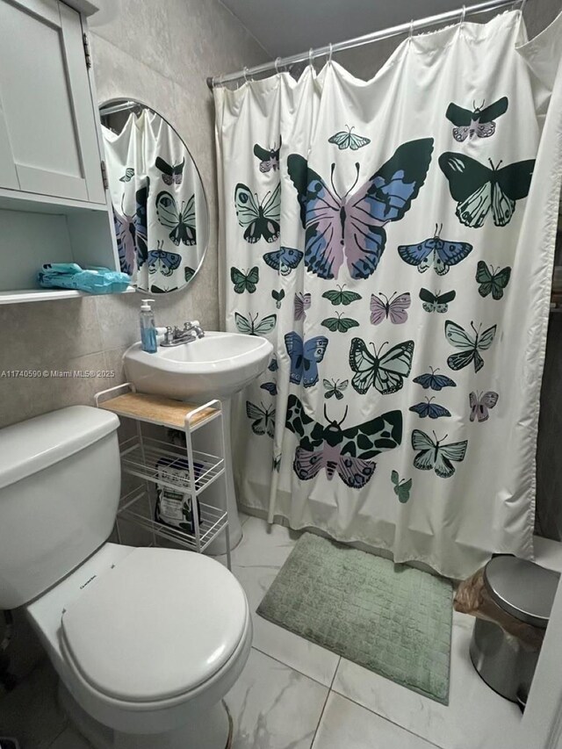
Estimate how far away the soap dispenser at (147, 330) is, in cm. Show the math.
Opposite edges: (145, 299), (150, 353)
Physical size ≈ 19.4 cm
Size in pixels = √((150 - 145)² + (353 - 299)²) = 54 px
Focal length ≈ 350 px
Distance = focal length · physical size / size in pixels = 350 · 19.4 / 54 = 125.7 cm
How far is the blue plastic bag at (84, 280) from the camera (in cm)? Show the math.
Opposite edges: (37, 273), (130, 284)
Physical size ≈ 25.2 cm
Size in pixels = √((130 - 37)² + (284 - 273)²) = 94 px
Distance = focal length · physical size / size in pixels = 350 · 25.2 / 94 = 93.8 cm
